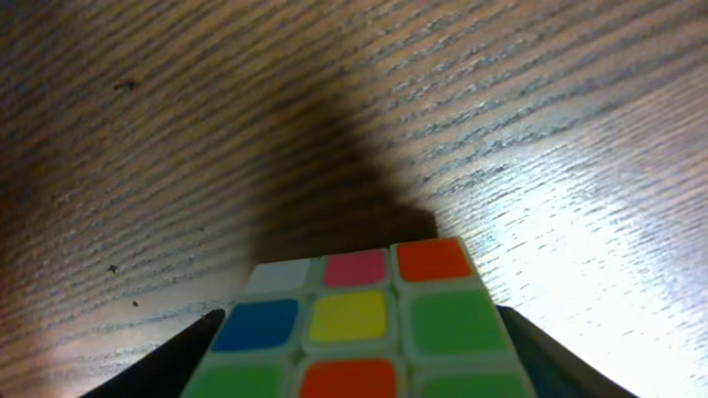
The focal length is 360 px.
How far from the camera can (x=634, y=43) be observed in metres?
0.083

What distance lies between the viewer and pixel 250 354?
6.3 centimetres

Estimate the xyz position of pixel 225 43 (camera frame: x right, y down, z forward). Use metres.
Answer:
(-0.029, -0.036, 0.082)

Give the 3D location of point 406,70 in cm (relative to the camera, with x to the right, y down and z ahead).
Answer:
(1.3, -3.0, 8.5)

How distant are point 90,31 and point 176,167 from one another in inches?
1.39

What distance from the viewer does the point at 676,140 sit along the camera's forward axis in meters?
0.091

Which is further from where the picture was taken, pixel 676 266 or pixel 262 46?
pixel 676 266

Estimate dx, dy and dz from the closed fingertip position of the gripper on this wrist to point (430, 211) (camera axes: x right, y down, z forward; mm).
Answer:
(22, -31, 2)

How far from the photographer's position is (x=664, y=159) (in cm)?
9.3

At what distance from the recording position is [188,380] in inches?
2.56

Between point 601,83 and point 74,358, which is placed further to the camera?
point 74,358

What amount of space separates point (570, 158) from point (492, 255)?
0.108ft

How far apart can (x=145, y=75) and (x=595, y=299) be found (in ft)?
0.453

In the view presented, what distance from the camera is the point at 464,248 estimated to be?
85 millimetres

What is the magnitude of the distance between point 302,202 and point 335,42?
4.1 cm

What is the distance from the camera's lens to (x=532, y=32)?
82 millimetres

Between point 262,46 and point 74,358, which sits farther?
point 74,358

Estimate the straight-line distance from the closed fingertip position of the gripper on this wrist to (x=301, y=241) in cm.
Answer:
2.7

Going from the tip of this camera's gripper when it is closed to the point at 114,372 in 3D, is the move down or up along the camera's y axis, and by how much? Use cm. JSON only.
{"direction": "down", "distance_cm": 2.1}

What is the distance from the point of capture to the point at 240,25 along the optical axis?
0.266 ft

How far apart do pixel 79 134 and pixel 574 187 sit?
12.8cm

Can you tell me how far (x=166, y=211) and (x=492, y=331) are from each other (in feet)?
0.275

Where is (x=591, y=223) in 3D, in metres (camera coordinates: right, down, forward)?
(0.067, 0.007, 0.099)

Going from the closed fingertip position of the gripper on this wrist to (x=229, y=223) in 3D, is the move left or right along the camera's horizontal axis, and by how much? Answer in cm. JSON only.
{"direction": "left", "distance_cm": 3.3}

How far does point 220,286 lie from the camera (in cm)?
10.4
